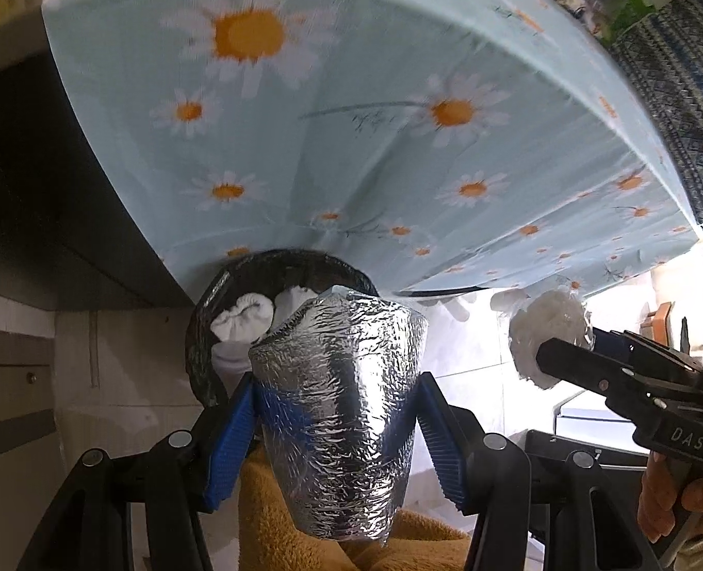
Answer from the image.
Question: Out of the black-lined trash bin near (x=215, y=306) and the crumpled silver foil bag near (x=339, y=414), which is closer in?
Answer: the crumpled silver foil bag

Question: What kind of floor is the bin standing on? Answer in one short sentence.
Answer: It is standing on a pale tiled floor.

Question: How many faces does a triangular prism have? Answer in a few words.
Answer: Five faces

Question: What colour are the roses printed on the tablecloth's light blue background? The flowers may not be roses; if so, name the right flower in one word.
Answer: Daisies

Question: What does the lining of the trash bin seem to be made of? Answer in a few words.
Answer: Thin black plastic

